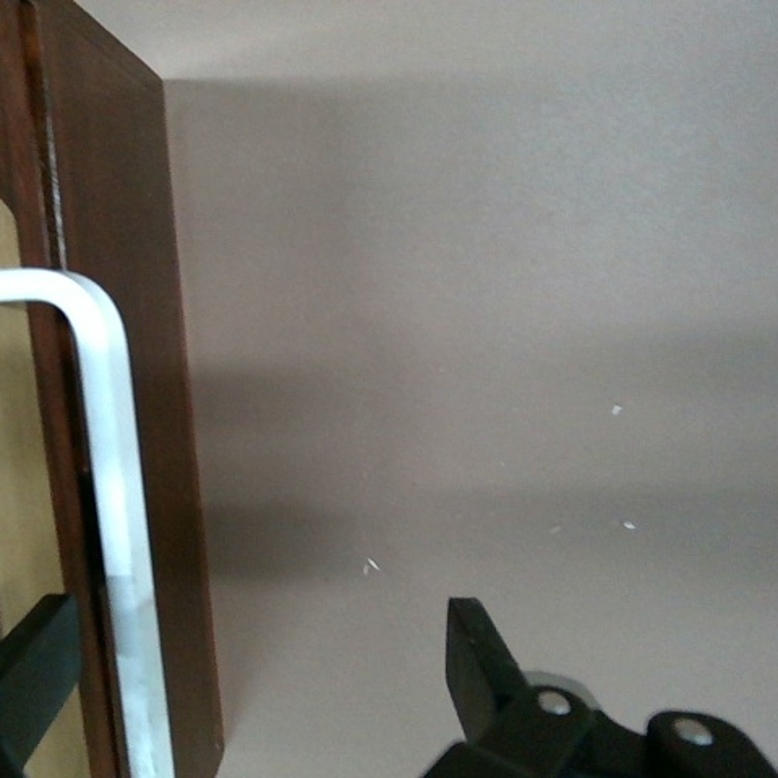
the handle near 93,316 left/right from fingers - 38 mm left
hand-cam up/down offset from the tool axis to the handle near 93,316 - 82 mm up
